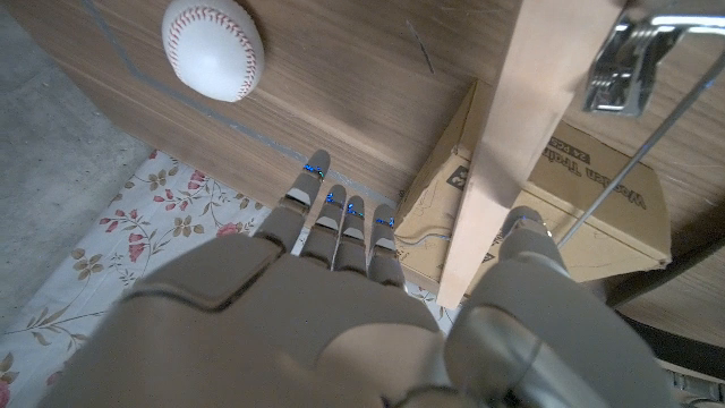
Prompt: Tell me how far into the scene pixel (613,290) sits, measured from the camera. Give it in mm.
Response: 318 mm.

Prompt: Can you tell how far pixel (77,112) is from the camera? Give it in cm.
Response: 49.4 cm.

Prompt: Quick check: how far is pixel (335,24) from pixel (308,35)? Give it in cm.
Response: 2.8 cm.

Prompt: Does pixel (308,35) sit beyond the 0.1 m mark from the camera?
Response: Yes.

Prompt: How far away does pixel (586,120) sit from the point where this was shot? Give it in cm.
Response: 17.9 cm.

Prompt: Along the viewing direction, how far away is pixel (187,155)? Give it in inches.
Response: 20.0 in.

